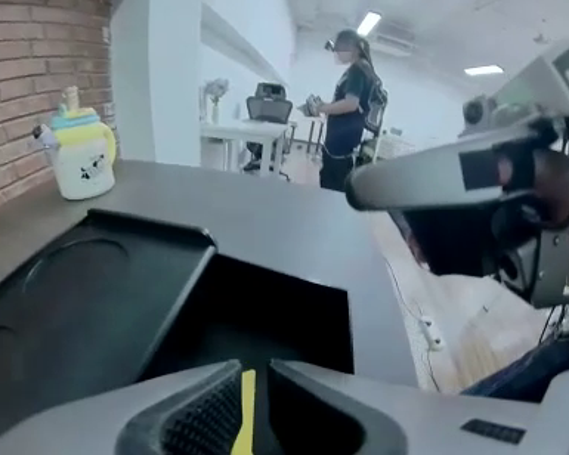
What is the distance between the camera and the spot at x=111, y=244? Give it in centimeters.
Around 14.8 centimeters.

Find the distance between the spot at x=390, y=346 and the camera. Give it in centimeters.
Close to 20.2 centimeters.

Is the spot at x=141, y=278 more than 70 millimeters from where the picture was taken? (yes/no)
Yes.

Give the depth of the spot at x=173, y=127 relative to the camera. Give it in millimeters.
Its depth is about 899 millimeters.

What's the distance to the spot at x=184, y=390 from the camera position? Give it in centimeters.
Close to 6.3 centimeters.

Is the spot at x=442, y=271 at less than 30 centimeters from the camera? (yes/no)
Yes.

